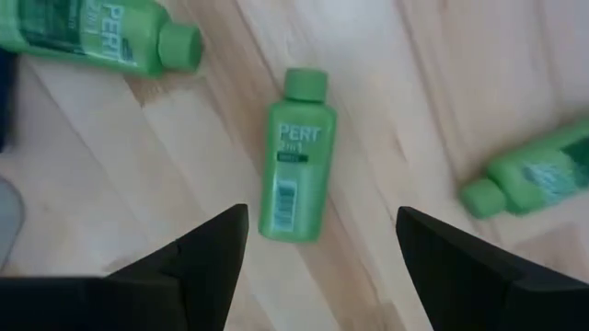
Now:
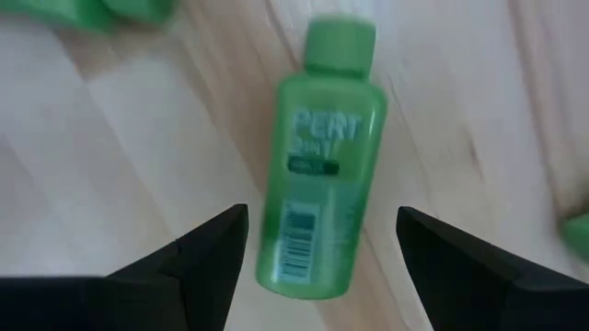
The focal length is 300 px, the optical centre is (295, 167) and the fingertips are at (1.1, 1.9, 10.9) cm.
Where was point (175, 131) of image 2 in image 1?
[201, 137]
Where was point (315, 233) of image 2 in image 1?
[295, 199]
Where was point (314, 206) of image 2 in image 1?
[293, 181]
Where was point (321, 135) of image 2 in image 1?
[296, 139]
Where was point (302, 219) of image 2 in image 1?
[286, 187]
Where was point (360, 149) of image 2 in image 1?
[321, 146]
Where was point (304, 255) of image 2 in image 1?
[288, 213]
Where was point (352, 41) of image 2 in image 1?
[313, 83]
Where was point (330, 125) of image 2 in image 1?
[301, 133]
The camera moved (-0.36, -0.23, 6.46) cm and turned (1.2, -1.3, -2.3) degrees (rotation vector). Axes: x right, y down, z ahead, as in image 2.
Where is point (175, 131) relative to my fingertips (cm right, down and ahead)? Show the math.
Same point in image 1: (201, 137)
Lens distortion: small
Corrected for the turn = (201, 137) rotated by (-1.2, 1.3, 2.3) degrees = (210, 140)
Shift in x = 210 - 175 = 35 px
Pixels from centre = 210 - 295 = -85 px
Depth = (focal length * move right - pixels from centre * move ahead) / shift = (300 * (-0.36) - (-85) * 6.46) / 35 = (-108 - (-549.1)) / 35 = 441.1 / 35 = 12.6 cm
Right of the camera = (x - centre x) * depth / focal length = (175 - 295) * 12.6 / 300 = -5.0 cm
Down from the camera = (y - centre y) * depth / focal length = (131 - 167) * 12.6 / 300 = -1.5 cm
From the fingertips = (right, down, depth) - fingertips = (-5.0, -1.5, 12.6) - (1.1, 1.9, 10.9) = (-6.1, -3.4, 1.7) cm
Is that point where the fingertips would close? no
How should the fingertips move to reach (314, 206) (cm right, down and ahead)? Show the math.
Same point in image 1: (293, 181)
Lens distortion: small
Corrected for the turn = (293, 181) rotated by (-1.2, 1.3, 2.3) degrees = (299, 187)
Shift in y = 187 - 206 = -19 px
Pixels from centre = 187 - 167 = 20 px
Depth = (focal length * move down - pixels from centre * move ahead) / shift = (300 * (-0.23) - 20 * 6.46) / (-19) = (-69 - 129.2) / (-19) = -198.2 / (-19) = 10.4 cm
Right of the camera = (x - centre x) * depth / focal length = (314 - 295) * 10.4 / 300 = 0.7 cm
Down from the camera = (y - centre y) * depth / focal length = (206 - 167) * 10.4 / 300 = 1.4 cm
From the fingertips = (right, down, depth) - fingertips = (0.7, 1.4, 10.4) - (1.1, 1.9, 10.9) = (-0.4, -0.5, -0.5) cm
Is that point where the fingertips would close? yes
